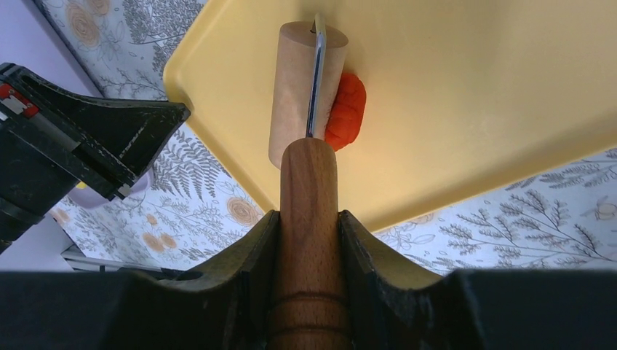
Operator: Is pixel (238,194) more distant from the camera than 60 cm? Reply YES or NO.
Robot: NO.
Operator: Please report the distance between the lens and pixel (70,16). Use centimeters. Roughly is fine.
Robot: 30 cm.
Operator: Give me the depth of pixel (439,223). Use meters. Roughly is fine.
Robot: 0.26 m.
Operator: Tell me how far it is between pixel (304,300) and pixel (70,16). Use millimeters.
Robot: 358 mm.
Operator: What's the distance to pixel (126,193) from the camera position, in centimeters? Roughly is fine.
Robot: 23 cm.
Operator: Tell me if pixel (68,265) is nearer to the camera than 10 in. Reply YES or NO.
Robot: NO.
